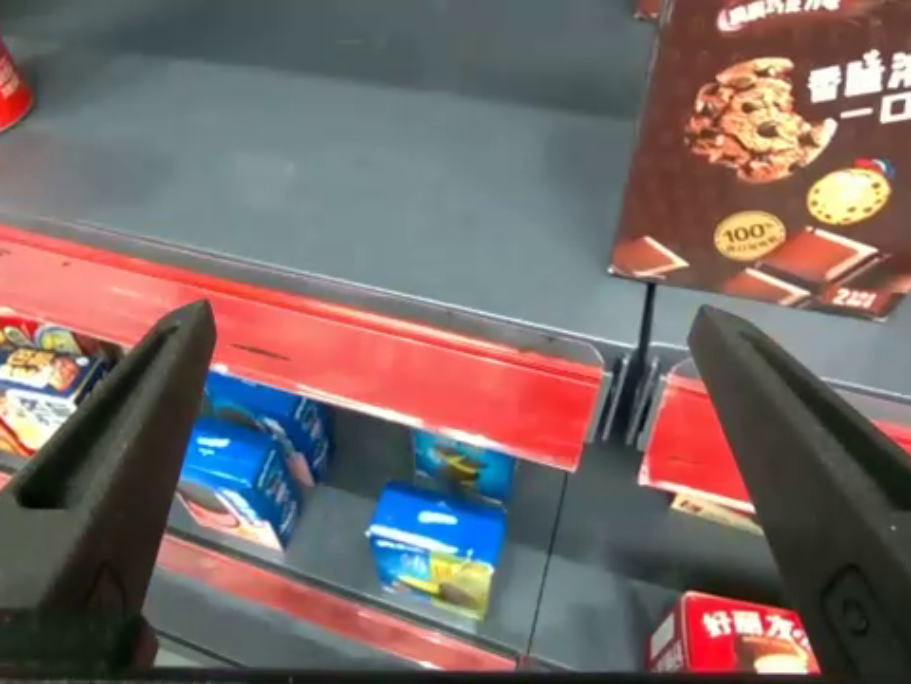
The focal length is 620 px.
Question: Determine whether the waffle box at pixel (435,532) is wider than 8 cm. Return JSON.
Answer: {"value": true}

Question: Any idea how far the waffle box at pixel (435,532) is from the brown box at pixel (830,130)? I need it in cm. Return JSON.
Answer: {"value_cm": 37.4}

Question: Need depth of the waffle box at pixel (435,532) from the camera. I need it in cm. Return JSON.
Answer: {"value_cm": 46.2}

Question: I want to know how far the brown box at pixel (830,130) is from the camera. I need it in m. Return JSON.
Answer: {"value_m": 0.157}

